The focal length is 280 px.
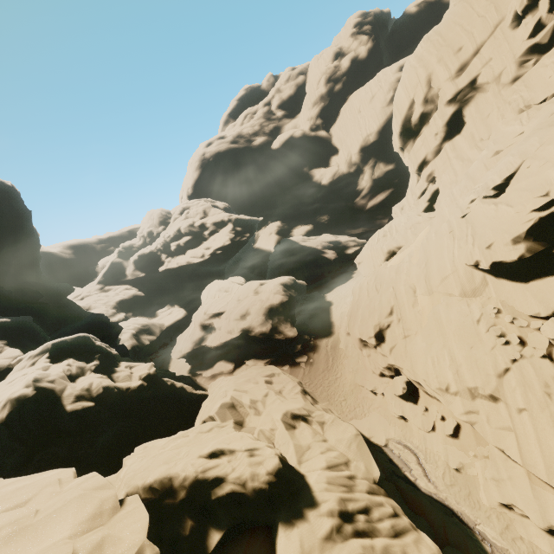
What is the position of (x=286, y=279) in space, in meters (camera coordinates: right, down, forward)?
(1.38, 0.30, 38.41)

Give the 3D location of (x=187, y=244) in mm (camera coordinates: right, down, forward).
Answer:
(-17920, -6493, 55406)

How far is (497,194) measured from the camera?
55.7 feet

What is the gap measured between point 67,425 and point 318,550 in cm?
1153

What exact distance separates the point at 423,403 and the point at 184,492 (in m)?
14.2

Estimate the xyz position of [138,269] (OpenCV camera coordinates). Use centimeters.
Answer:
(-3008, -160, 6034)

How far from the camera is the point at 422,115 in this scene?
31.9 m

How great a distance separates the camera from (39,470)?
479 inches

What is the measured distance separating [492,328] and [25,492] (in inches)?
776

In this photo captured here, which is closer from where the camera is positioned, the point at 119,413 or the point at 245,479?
the point at 245,479

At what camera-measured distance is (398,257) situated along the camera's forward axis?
87.5ft

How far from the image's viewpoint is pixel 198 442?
467 inches

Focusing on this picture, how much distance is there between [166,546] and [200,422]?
6408 mm

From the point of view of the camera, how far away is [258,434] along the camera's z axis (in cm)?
1302

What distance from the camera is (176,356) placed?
105ft

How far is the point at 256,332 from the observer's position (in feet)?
94.2

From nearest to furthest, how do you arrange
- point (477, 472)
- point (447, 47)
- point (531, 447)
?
point (531, 447) < point (477, 472) < point (447, 47)

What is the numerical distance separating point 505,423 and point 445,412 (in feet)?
10.9

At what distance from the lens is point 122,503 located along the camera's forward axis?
25.7 feet

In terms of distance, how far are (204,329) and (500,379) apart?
27920mm

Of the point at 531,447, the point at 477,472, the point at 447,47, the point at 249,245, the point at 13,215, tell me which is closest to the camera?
the point at 531,447

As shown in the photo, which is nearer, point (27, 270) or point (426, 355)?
point (426, 355)

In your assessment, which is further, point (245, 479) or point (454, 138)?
point (454, 138)
